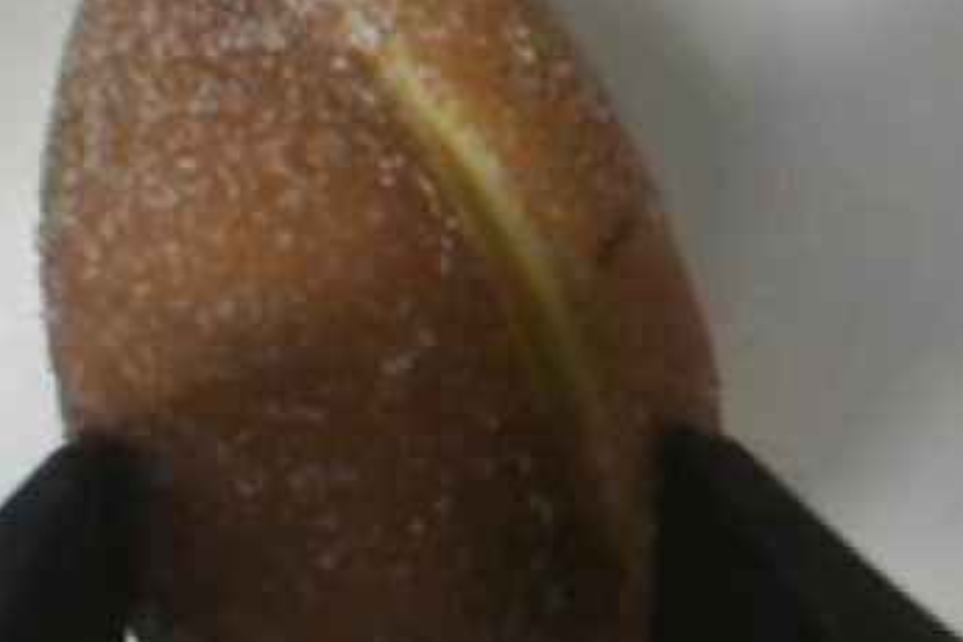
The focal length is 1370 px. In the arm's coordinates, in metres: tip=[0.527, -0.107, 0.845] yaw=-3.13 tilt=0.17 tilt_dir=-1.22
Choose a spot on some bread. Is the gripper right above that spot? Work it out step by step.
Bread: at (372, 333)
Spot straight below the gripper: (389, 538)
Error right in the picture ≈ -0.002 m
Error up in the picture ≈ 0.021 m
Picture right, in the arm's axes = (cos(yaw), sin(yaw)) = (cos(-3.13), sin(-3.13)) = (-1.000, -0.012)
Picture up, in the arm's axes = (-sin(yaw), cos(yaw)) = (0.012, -1.000)
Move = error right × picture right + error up × picture up = -0.002 × (-1.000, -0.012) + 0.021 × (0.012, -1.000) = (0.002, -0.021) m
New position = tip + move = (0.527, -0.107) + (0.002, -0.021) = (0.529, -0.128) m
Distance to move = √(0.002² + (-0.021)²) = 0.021 m
Lined up (within 0.02 m)? 0.021 ≥ 0.02, so no
